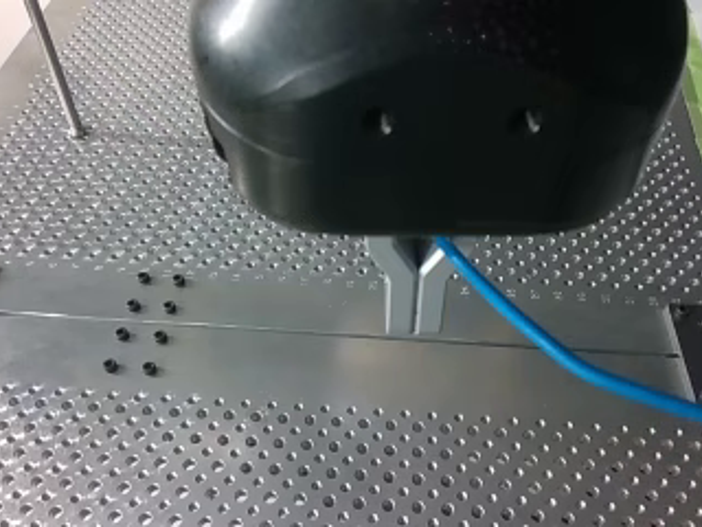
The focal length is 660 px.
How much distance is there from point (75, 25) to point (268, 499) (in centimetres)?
68.3

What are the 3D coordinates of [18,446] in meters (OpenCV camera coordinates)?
(-0.234, 0.130, 0.474)

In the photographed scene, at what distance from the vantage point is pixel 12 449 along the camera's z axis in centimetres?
47.3

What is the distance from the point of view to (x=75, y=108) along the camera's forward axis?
0.696 m

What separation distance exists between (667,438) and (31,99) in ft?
2.349

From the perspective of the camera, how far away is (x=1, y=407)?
49.5 cm

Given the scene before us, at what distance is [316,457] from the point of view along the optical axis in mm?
471

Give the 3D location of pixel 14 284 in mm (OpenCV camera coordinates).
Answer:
(-286, 18, 576)

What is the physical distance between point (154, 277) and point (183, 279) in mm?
25

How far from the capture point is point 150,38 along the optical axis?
0.843m

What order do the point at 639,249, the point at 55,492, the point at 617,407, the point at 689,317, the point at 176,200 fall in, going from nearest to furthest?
the point at 55,492 < the point at 617,407 < the point at 689,317 < the point at 639,249 < the point at 176,200

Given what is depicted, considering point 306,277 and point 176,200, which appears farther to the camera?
point 176,200

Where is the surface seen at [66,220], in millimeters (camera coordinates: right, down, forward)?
(-263, -39, 627)

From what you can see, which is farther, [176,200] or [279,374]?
[176,200]

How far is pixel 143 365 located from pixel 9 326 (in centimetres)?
12.3

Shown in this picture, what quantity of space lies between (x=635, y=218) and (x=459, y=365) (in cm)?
25.0

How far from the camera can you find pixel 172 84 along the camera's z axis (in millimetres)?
778

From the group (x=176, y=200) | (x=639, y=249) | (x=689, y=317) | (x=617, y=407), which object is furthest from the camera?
(x=176, y=200)

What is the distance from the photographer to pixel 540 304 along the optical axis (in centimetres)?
56.4

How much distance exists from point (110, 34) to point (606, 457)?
2.448 ft

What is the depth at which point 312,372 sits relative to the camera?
0.516m

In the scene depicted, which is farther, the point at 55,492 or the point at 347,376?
the point at 347,376

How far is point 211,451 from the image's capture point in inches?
18.66
